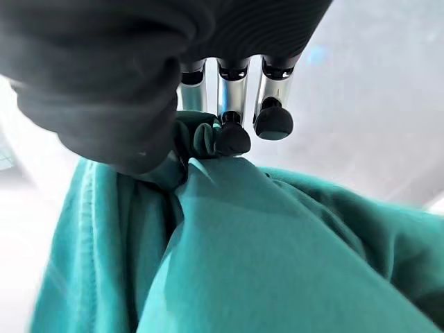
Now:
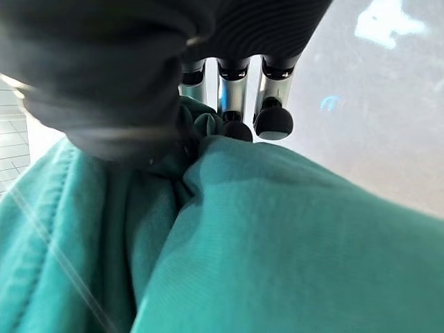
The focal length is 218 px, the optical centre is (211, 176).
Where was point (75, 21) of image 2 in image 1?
on the gripper
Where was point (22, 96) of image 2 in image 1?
on the gripper
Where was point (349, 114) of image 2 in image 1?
[332, 60]
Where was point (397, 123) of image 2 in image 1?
[380, 68]
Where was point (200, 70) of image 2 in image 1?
on the gripper
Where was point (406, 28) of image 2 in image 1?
out of view
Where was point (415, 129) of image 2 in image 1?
[397, 74]
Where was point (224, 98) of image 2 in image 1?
on the gripper
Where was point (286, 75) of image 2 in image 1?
on the gripper
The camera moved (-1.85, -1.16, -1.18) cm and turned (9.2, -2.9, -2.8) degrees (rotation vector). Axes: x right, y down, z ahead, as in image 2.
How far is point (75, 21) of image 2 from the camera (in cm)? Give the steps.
Same point in image 1: it moves with the camera, so can't triangulate
Depth by eye: about 3.8 cm
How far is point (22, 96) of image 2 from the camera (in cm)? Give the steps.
Same point in image 1: it moves with the camera, so can't triangulate
Depth by eye: about 5.2 cm
